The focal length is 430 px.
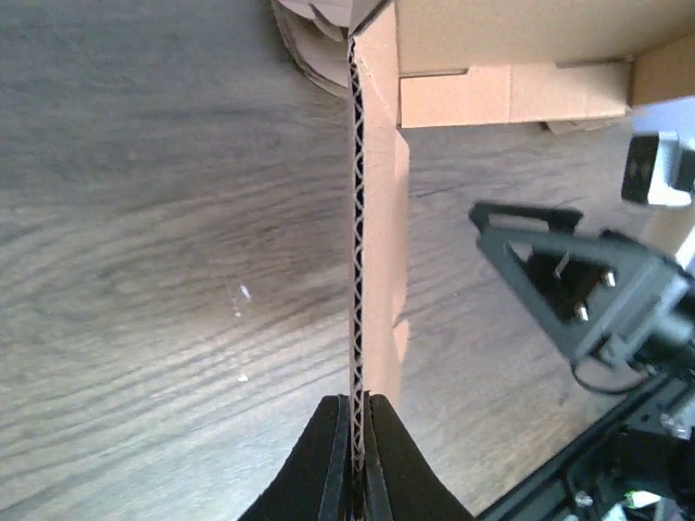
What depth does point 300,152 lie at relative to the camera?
36.0 cm

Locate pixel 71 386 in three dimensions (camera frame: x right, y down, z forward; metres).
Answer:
(-0.176, 0.077, 0.263)

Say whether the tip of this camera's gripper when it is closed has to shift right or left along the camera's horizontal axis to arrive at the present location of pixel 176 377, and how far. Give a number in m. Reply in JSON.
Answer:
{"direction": "left", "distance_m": 0.121}

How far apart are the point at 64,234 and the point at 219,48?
0.19 m

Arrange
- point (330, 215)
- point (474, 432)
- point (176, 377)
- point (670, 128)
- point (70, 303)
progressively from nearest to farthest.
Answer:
point (70, 303), point (176, 377), point (330, 215), point (474, 432), point (670, 128)

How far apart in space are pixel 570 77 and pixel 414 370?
0.26 meters

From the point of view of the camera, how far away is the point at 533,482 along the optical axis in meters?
0.43

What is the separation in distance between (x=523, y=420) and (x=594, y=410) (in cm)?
11.6

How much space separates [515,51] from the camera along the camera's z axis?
0.721ft

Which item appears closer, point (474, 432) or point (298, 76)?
point (298, 76)

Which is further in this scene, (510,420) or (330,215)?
(510,420)

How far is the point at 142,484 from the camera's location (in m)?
0.27

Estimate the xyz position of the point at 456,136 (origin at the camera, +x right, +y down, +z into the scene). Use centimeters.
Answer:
(11.0, -13.5, 44.7)

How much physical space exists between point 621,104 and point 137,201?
12.36 inches

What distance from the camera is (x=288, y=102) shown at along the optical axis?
36.2 centimetres

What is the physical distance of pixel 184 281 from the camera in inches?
11.92

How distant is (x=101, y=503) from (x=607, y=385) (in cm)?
52.2

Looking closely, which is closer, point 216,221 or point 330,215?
point 216,221

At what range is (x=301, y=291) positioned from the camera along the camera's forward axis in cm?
34.3

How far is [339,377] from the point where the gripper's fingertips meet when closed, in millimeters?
259

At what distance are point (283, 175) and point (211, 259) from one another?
0.09 metres

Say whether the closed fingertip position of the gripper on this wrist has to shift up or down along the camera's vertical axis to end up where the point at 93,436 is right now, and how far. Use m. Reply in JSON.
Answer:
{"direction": "down", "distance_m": 0.074}

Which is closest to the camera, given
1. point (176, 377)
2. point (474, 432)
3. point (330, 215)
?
point (176, 377)

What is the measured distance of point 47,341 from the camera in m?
0.26

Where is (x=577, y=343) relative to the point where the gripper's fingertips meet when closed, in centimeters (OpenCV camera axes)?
(11.4, 0.6, 11.9)

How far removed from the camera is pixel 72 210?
277 millimetres

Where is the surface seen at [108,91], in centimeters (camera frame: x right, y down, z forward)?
(-17.2, -12.2, 29.7)
